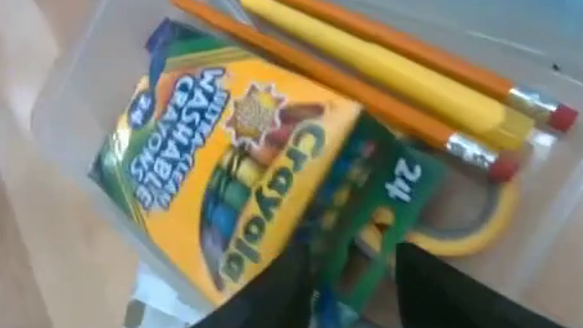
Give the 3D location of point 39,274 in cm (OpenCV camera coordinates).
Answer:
(-15.1, 6.7, 25.2)

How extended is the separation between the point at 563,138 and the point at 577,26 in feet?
0.123

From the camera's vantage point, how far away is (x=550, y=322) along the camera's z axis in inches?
2.36

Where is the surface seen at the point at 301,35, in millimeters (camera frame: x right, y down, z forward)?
(4, -52, 170)

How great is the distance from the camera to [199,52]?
154 millimetres

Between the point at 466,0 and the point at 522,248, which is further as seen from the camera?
the point at 466,0

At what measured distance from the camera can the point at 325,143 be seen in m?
0.111

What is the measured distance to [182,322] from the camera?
178mm

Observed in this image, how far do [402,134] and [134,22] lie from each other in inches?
7.74

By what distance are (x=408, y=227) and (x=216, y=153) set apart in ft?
0.207

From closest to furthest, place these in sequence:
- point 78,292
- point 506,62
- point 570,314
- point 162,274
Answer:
1. point 570,314
2. point 506,62
3. point 162,274
4. point 78,292

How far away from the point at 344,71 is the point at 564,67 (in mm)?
75

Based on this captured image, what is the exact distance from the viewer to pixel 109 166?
16.2cm

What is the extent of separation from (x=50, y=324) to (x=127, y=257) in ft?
0.232

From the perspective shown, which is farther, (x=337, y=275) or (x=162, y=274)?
(x=162, y=274)

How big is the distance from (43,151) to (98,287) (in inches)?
4.38

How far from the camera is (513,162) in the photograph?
0.388 feet

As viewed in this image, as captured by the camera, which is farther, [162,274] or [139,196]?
[162,274]

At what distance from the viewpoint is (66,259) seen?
241 millimetres

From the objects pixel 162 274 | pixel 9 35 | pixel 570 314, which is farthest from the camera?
pixel 9 35

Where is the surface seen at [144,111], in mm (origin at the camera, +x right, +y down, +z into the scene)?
(-55, -19, 159)

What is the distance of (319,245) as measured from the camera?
0.115 metres

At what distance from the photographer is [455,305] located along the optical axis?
2.60 inches
